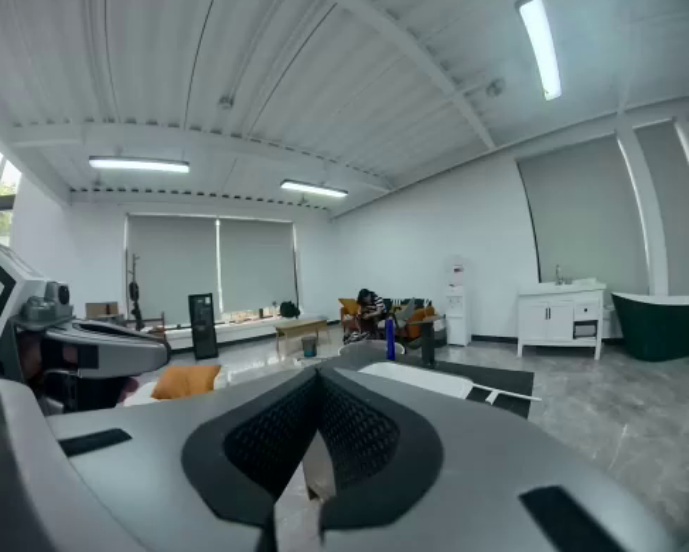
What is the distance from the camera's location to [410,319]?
3.065 m

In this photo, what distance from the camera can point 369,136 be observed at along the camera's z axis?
7.693ft

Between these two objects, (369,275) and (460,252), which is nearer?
(460,252)

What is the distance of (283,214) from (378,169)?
2.219 metres

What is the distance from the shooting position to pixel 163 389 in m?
1.147

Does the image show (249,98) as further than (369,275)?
No

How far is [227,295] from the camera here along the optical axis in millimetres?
3677

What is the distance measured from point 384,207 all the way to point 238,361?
373.8 centimetres

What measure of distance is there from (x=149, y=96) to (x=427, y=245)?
4.075 m

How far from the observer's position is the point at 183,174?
244.3 cm

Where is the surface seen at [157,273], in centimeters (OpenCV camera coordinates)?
(-320.8, -0.2, 289.3)

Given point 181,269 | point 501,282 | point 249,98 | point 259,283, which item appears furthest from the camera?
point 259,283

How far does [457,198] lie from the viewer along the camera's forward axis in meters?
3.047

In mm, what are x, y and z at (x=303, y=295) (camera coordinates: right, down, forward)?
(-895, 427, 4603)

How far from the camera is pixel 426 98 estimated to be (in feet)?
5.619

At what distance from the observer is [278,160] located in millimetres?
2321

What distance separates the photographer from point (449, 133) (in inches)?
91.41

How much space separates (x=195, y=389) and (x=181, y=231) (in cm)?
313.5

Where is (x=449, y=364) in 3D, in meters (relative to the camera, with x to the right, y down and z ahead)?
(0.427, 0.358, 0.803)

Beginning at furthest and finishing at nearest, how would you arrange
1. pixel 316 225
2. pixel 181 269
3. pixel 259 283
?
pixel 316 225 → pixel 259 283 → pixel 181 269

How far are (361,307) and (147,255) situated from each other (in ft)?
12.643

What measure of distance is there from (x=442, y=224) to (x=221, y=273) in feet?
13.082

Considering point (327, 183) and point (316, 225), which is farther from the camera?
point (316, 225)
